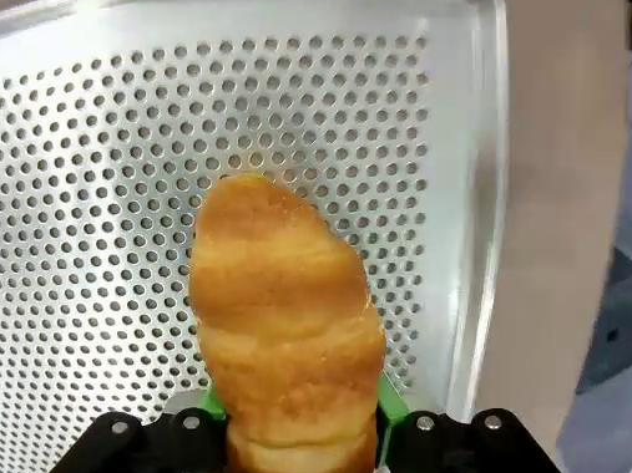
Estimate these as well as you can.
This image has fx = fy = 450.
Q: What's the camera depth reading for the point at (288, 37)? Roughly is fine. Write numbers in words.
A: Fifteen centimetres.
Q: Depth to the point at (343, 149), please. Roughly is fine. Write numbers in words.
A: Seventeen centimetres.
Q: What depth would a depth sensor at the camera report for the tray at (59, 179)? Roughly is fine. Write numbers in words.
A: Sixteen centimetres.
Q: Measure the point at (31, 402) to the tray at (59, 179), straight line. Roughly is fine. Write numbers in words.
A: Twelve centimetres.
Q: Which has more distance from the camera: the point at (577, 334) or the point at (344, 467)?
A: The point at (577, 334).
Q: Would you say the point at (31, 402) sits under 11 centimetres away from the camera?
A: No.
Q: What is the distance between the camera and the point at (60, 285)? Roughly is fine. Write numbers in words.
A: Seventeen centimetres.
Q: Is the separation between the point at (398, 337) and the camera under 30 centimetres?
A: Yes.
